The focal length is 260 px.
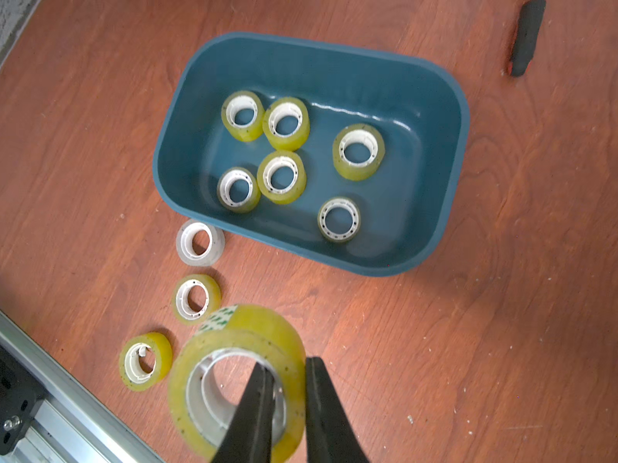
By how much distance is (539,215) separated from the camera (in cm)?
24.7

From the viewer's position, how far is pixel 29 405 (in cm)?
26.0

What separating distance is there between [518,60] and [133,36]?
44.6cm

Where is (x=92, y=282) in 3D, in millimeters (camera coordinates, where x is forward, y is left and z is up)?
(286, 252, -55)

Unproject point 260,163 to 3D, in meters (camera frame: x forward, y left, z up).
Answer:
(0.280, 0.054, 0.070)

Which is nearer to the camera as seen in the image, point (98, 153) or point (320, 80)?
point (320, 80)

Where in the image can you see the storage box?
(332,43)

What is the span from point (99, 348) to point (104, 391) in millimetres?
41

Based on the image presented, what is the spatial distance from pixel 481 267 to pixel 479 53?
20.5 centimetres

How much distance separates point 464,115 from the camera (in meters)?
0.20

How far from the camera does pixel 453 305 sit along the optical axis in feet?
0.79

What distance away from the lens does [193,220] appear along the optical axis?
26.3 cm

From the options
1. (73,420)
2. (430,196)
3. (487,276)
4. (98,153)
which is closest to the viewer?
(430,196)

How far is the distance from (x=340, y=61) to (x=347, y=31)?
100 mm

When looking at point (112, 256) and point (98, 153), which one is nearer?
point (112, 256)

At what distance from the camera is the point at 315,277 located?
25.8cm

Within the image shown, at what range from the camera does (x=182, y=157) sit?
25.6 cm

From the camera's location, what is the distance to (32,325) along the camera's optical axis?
287mm
